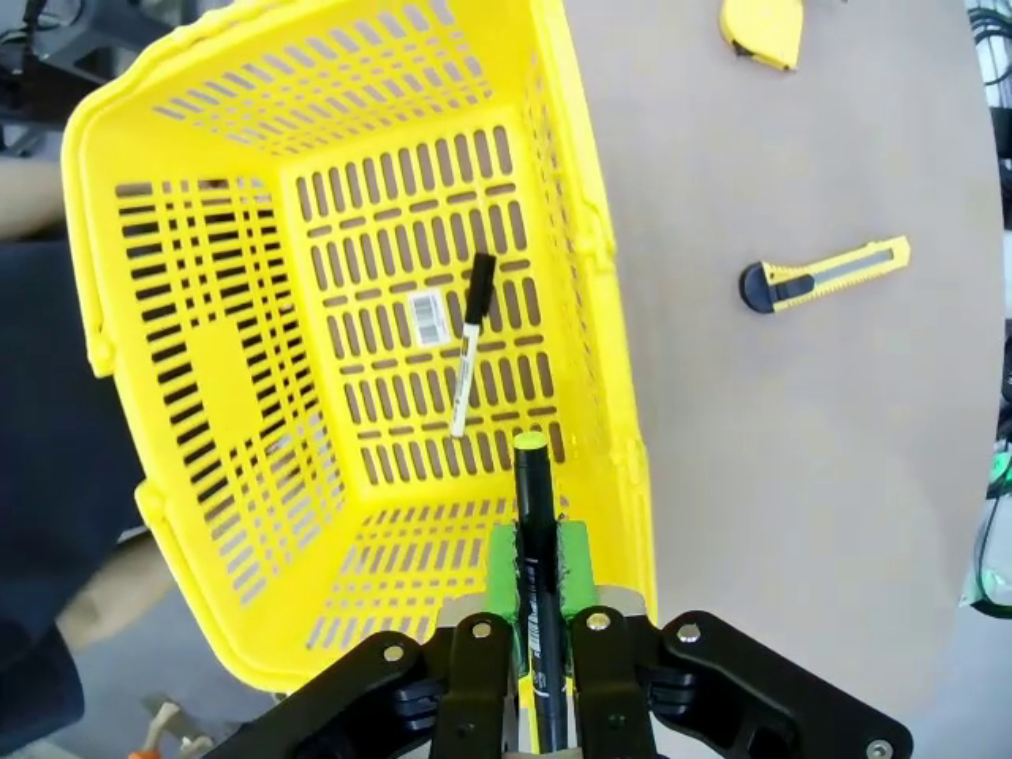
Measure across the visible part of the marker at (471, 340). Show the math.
True size ≈ 13.7 cm
Opposite edges: (456, 437), (486, 253)
Size in pixels = √((486 − 456)² + (437 − 253)²) = 186 px
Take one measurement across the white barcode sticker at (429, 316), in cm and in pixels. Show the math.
True size ≈ 4.1 cm
Opposite edges: (425, 291), (434, 347)
Size in pixels = √((434 − 425)² + (347 − 291)²) = 57 px
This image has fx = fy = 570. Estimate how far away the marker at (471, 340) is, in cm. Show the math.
Distance from the camera = focal length × true size / size in pixels = 570 × 13.7 / 186 = 42.0 cm
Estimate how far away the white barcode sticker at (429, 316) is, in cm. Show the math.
Distance from the camera = focal length × true size / size in pixels = 570 × 4.1 / 57 = 41.0 cm
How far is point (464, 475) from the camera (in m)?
0.444
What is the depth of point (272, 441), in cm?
36.4
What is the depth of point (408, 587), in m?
0.356
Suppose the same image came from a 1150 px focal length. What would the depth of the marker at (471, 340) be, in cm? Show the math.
Distance from the camera = focal length × true size / size in pixels = 1150 × 13.7 / 186 = 84.7 cm
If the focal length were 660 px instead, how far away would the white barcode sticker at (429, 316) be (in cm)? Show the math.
Distance from the camera = focal length × true size / size in pixels = 660 × 4.1 / 57 = 47.5 cm
